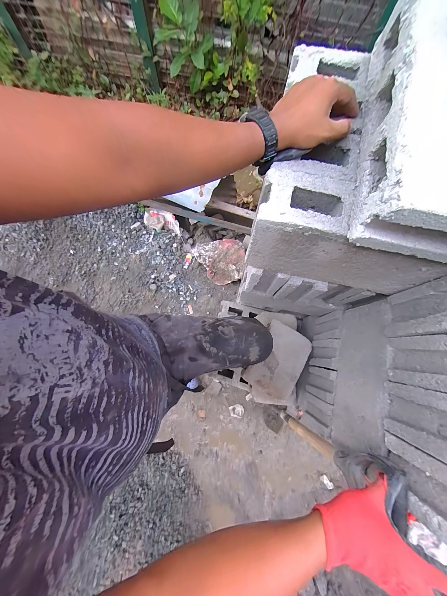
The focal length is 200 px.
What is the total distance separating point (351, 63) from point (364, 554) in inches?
30.94

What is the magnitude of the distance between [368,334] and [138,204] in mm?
1534

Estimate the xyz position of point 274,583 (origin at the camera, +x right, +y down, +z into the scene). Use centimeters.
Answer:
(6.3, 35.1, 24.5)

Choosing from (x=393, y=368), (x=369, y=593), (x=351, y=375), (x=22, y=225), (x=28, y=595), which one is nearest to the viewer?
(x=28, y=595)

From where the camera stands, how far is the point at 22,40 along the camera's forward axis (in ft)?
3.810

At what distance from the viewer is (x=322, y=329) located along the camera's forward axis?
76.9 centimetres

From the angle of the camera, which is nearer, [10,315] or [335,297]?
[10,315]

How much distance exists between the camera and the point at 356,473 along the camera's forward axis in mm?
420

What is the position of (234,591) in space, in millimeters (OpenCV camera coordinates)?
(13, 342, 232)

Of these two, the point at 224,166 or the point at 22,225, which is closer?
the point at 224,166

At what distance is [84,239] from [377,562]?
1.885 metres

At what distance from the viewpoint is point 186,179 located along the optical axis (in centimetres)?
28.0

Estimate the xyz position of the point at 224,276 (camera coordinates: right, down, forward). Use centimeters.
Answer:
(1.0, -15.5, 142.0)

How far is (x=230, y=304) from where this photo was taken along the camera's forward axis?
1.072 meters

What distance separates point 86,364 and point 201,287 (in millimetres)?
1208

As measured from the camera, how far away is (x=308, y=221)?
30.7 centimetres

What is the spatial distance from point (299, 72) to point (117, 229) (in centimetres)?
138.3

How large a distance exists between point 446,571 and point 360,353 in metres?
0.363

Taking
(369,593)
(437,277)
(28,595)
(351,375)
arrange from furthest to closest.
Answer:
(369,593), (351,375), (437,277), (28,595)

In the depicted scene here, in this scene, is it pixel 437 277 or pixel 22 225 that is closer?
pixel 437 277

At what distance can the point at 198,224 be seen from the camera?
55.79 inches

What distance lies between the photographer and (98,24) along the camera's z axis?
3.477 ft

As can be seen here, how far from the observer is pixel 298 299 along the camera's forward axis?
62.0 centimetres
